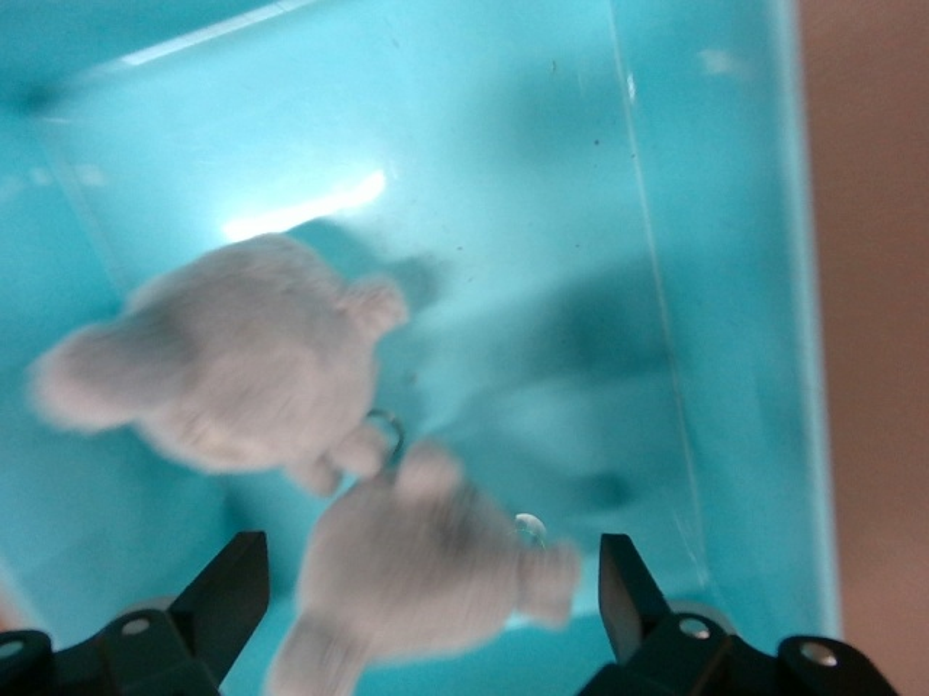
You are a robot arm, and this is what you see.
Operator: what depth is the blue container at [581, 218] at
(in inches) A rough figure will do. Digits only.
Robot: 9
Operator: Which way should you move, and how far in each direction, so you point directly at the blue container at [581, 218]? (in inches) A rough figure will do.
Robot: right by 2, up by 4
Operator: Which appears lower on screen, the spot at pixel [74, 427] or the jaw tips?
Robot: the jaw tips
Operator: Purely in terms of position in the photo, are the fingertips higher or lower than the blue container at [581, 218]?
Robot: lower
